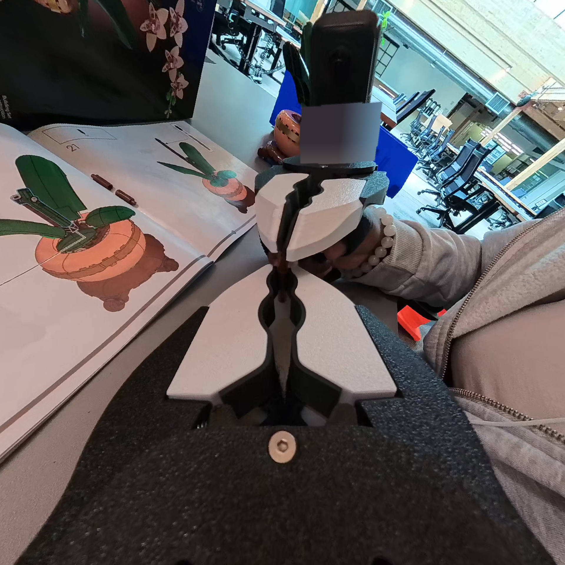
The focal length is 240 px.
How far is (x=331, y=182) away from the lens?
0.150 metres

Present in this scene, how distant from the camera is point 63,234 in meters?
0.148

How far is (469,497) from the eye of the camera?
4.3 cm

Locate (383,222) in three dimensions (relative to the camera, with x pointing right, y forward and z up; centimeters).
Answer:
(9.6, 22.5, 5.7)

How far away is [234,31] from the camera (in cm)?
293.2

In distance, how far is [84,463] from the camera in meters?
0.051

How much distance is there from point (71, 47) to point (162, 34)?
0.302 feet

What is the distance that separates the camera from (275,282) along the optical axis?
118mm

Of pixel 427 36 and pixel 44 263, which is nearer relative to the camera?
pixel 44 263

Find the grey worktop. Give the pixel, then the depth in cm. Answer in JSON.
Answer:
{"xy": [232, 101], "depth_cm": 48.6}

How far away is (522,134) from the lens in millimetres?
4953

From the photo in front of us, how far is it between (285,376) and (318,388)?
0.105 m

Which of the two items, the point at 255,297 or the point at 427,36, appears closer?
the point at 255,297

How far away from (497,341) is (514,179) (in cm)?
660.8

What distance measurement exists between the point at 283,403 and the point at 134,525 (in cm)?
12.2

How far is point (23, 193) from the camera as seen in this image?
0.492 feet

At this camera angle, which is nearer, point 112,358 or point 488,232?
point 112,358

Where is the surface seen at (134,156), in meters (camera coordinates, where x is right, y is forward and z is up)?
(-0.146, 0.234, 0.124)
